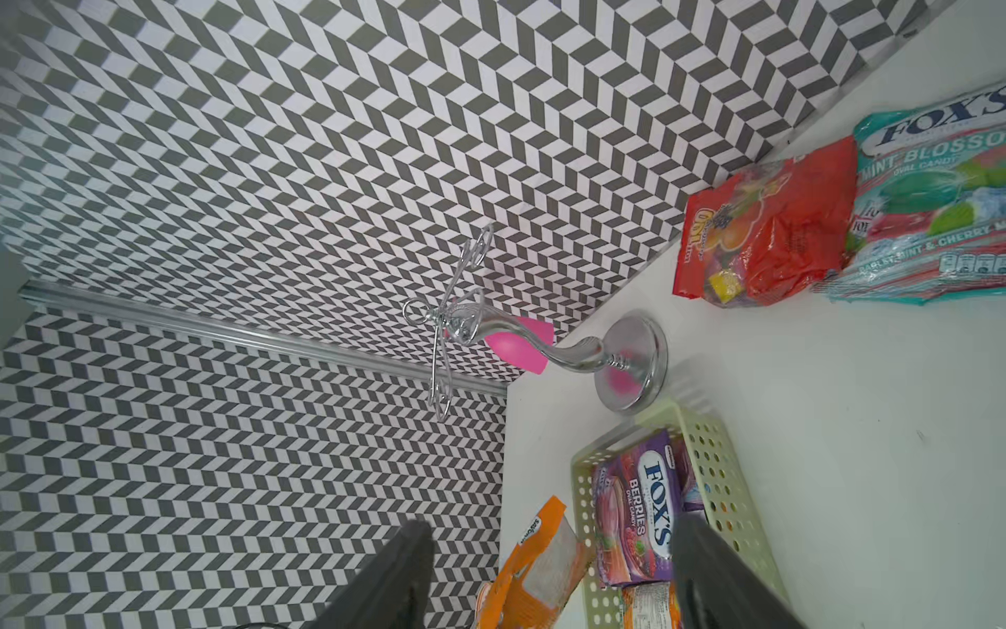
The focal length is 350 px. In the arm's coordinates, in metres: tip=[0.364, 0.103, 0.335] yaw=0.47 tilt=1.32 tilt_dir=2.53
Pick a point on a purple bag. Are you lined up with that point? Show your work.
Purple bag: at (642, 507)
Where the gripper would land if lowered straight down: (965, 551)
Offset right in the image: about -0.212 m
Offset up in the image: about 0.042 m
Image right, in the arm's axes = (cos(yaw), sin(yaw)) = (cos(0.47), sin(0.47)) = (0.892, 0.453)
Image up, in the arm's axes = (-sin(yaw), cos(yaw)) = (-0.453, 0.892)
Move = offset right * image right + offset up * image up = -0.212 * (0.892, 0.453) + 0.042 * (-0.453, 0.892) = (-0.208, -0.059) m
Goal = tip + move = (0.364, 0.103) + (-0.208, -0.059) = (0.156, 0.044) m
Distance to move = sqrt((-0.208)^2 + (-0.059)^2) = 0.216 m
Lined up (within 0.02 m)? 0.216 >= 0.02, so no
